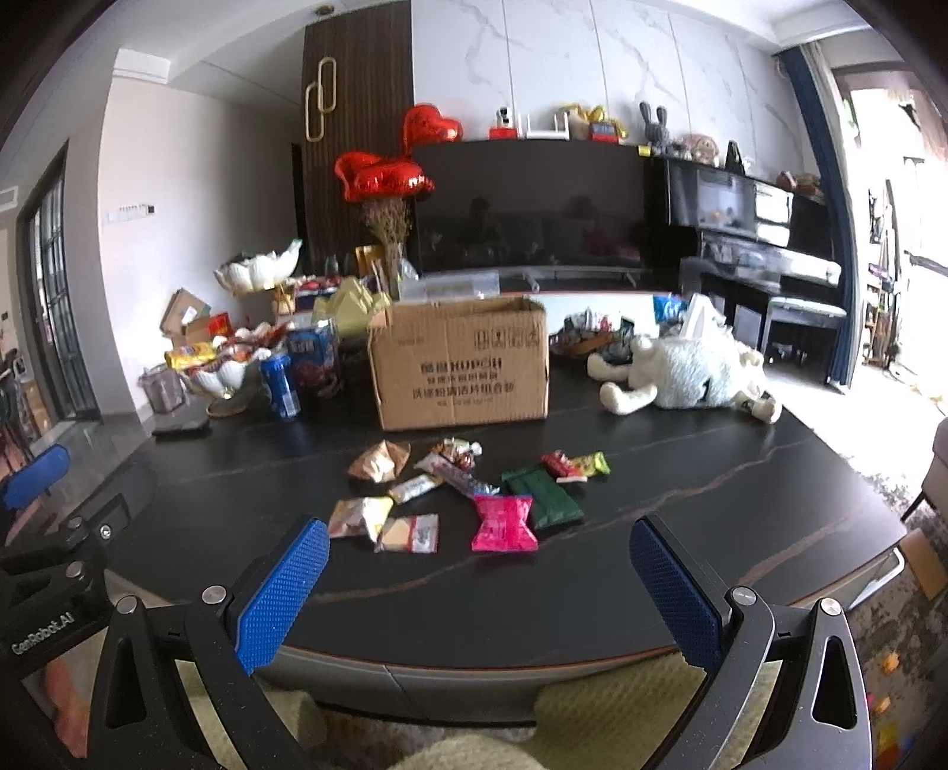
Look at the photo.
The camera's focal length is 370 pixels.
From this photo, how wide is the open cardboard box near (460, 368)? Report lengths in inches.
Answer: ~9.1 in
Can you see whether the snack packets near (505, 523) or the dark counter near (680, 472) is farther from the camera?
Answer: The dark counter
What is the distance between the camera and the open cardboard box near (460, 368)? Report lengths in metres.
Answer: ~0.464 m
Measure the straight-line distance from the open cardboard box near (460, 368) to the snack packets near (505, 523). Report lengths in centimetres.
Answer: ~22.4 cm
